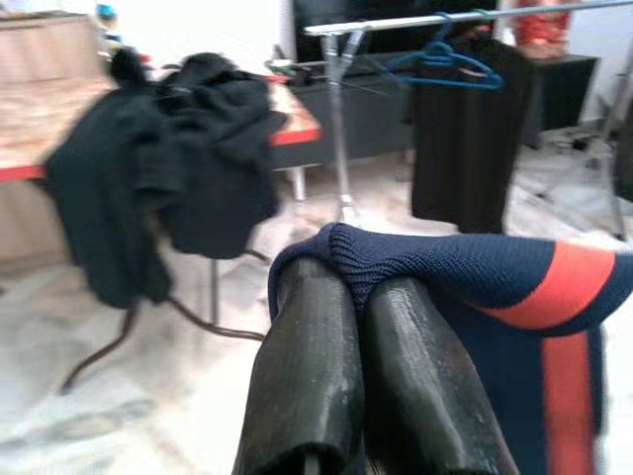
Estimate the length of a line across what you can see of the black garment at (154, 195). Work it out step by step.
True size ≈ 43.4 cm
Edge pixels: (93, 290), (236, 70)
Size in pixels = √((236 - 93)² + (290 - 70)²) = 262 px
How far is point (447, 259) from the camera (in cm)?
8.1
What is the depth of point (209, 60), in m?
0.706
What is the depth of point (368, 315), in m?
0.072
